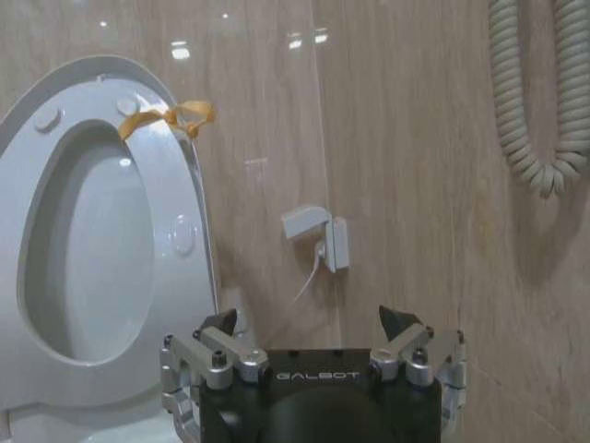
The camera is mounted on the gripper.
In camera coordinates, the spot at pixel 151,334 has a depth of 46.6 cm.
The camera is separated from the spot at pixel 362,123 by 58.0 cm.
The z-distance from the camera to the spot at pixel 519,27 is 20.4 cm.
